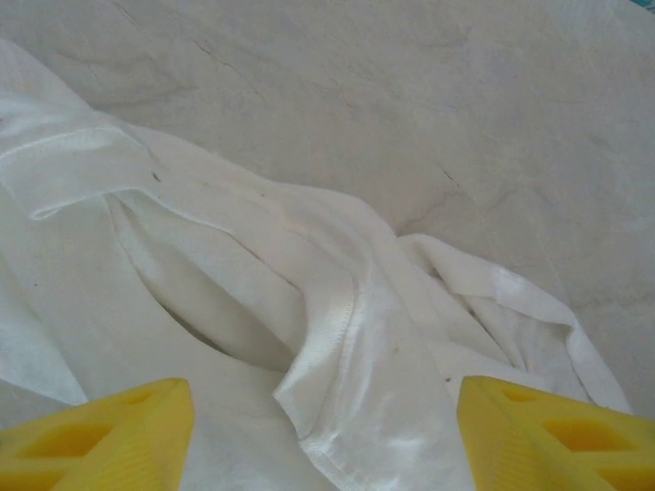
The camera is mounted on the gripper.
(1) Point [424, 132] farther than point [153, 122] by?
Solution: 7.3 cm
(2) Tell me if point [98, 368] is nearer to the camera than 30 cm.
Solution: yes
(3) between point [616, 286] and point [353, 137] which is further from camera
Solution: point [616, 286]
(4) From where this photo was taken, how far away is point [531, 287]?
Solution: 30.6 cm
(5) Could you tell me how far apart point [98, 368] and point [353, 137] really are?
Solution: 20.1 cm
